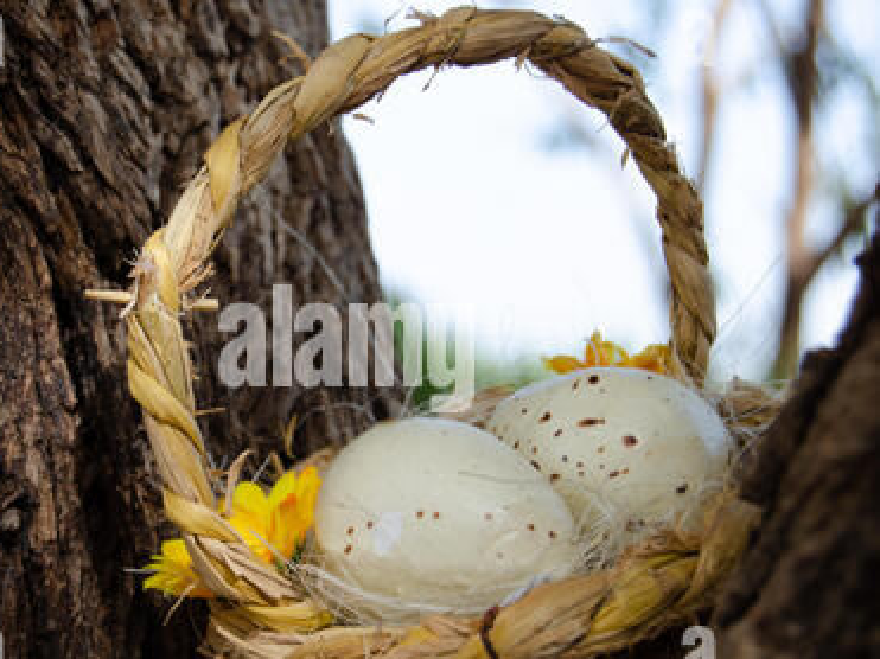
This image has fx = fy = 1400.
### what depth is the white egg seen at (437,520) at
The camera is 9.9in from the white egg seen at (437,520).

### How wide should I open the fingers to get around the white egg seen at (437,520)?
Roughly 1.4in.

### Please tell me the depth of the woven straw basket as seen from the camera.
It's 9.1in away.

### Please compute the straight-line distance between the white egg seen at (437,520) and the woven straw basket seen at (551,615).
Around 1.2in.

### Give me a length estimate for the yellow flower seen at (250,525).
I'd guess 1.5in.

